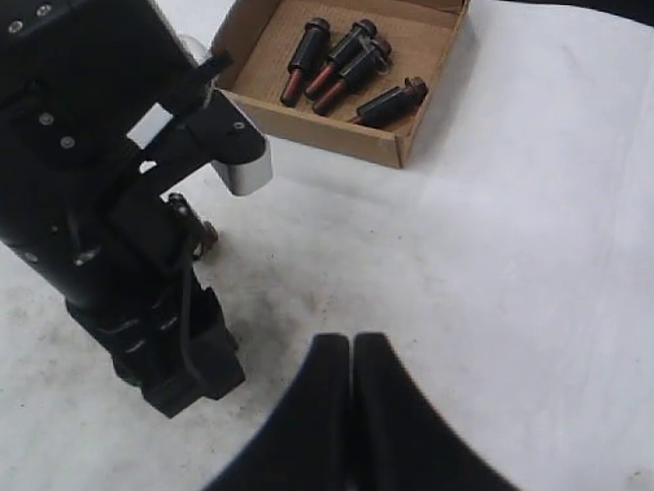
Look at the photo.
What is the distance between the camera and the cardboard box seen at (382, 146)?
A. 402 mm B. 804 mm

A

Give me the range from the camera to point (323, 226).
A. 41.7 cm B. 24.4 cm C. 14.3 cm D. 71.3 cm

A

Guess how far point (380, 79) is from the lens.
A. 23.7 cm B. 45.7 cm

B

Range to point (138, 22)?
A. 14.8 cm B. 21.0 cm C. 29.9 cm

B

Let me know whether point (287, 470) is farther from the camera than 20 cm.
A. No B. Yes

A

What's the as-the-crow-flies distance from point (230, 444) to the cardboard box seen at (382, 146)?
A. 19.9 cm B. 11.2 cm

A

